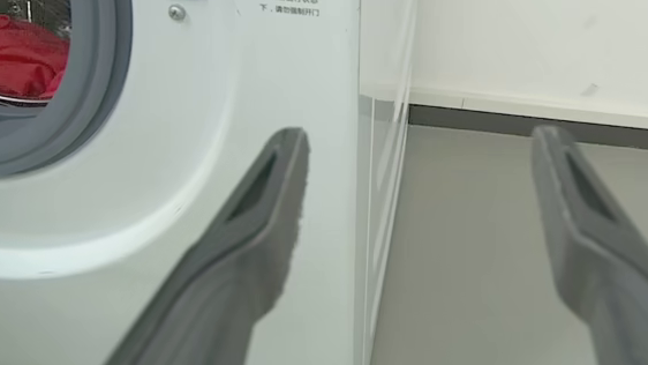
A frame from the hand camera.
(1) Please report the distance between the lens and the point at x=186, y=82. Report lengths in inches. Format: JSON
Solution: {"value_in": 13.6}
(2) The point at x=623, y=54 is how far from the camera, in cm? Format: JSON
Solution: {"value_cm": 83.2}
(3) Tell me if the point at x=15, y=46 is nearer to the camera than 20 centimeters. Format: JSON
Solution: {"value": false}
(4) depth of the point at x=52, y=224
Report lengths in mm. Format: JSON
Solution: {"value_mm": 461}
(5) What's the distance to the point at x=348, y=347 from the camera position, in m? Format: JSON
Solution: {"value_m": 0.453}
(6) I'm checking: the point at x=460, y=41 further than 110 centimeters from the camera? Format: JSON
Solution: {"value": false}
